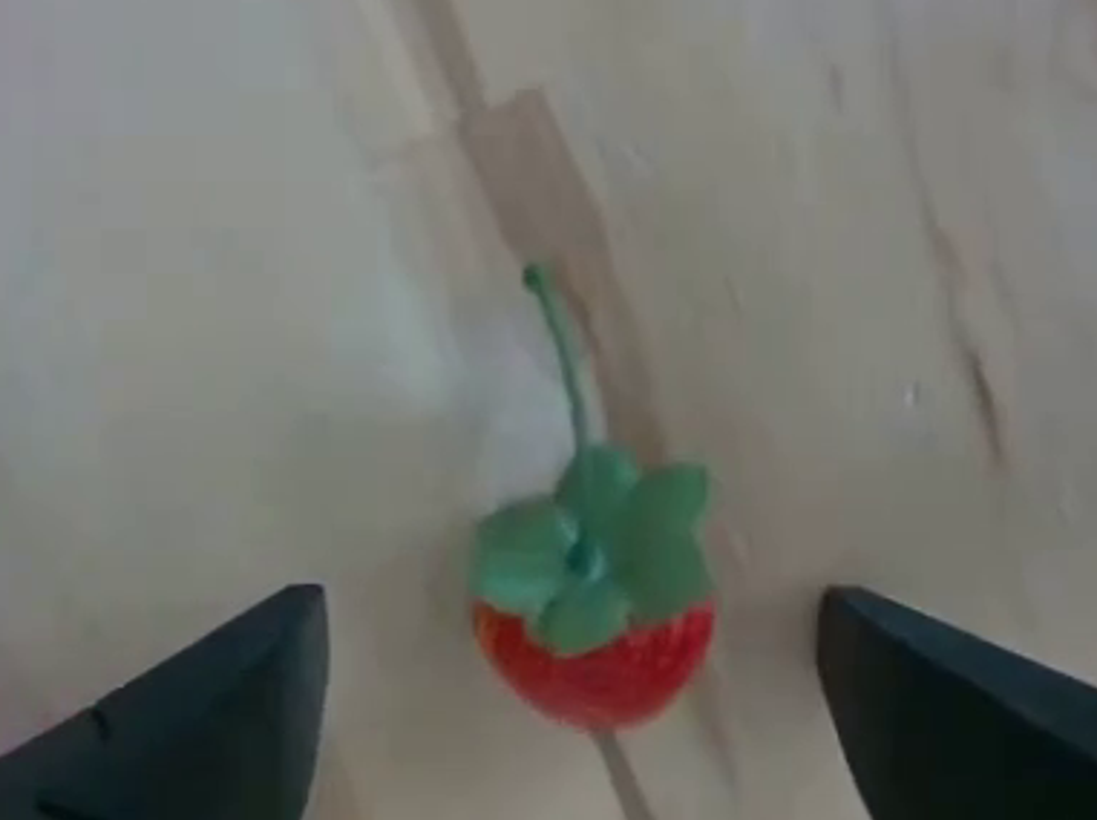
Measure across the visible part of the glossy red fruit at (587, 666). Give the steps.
Real size ≈ 2.2 cm
Opposite edges: (496, 666), (698, 666)
Size in the image = 698 − 496 = 202 px
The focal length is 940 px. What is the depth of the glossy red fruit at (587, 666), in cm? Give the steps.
Distance from the camera = focal length × real size ÷ size in the image = 940 × 2.2 ÷ 202 = 10.2 cm
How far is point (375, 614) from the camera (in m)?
0.119
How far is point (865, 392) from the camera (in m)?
0.106
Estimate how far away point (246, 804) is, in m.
0.079
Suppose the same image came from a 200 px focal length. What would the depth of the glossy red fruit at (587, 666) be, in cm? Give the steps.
Distance from the camera = focal length × real size ÷ size in the image = 200 × 2.2 ÷ 202 = 2.2 cm
